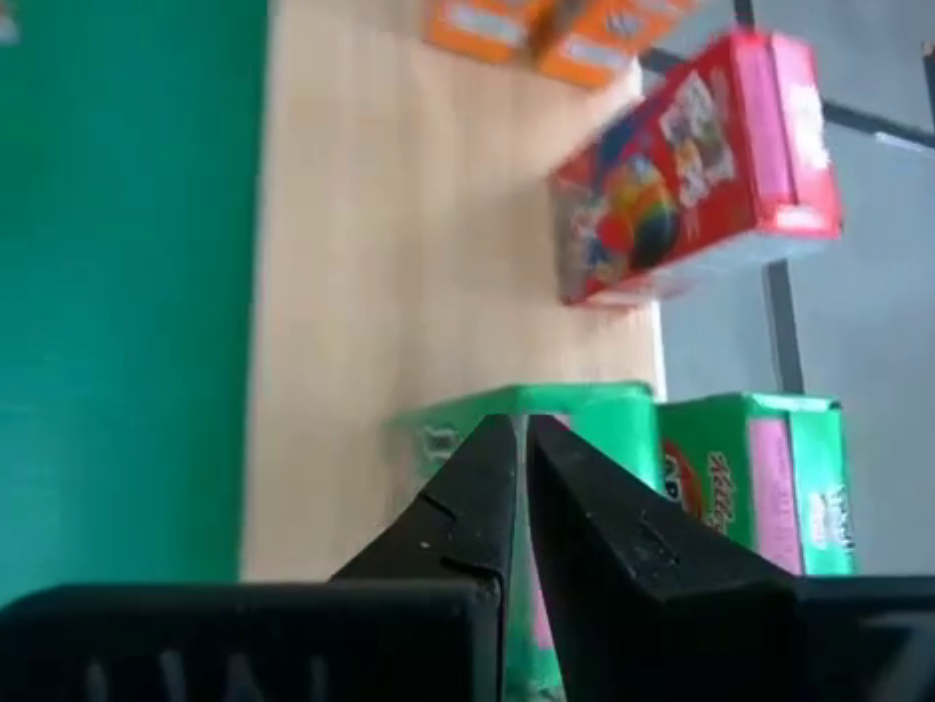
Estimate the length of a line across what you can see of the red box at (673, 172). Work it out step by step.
Physical span ≈ 12.2 cm
Edges: (555, 211), (823, 123)
Span in pixels = √((823 - 555)² + (211 - 123)²) = 282 px
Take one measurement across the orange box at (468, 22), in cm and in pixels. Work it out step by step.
Physical span ≈ 5.1 cm
Edges: (427, 22), (539, 22)
Span in pixels = 539 - 427 = 112 px
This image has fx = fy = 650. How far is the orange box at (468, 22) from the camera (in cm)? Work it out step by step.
Depth = focal length · physical span / span in pixels = 650 · 5.1 / 112 = 29.6 cm
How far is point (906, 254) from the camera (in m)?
1.832
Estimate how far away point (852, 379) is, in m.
1.647
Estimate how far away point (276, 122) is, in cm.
27.6
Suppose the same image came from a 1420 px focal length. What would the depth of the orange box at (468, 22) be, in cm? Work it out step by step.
Depth = focal length · physical span / span in pixels = 1420 · 5.1 / 112 = 64.7 cm
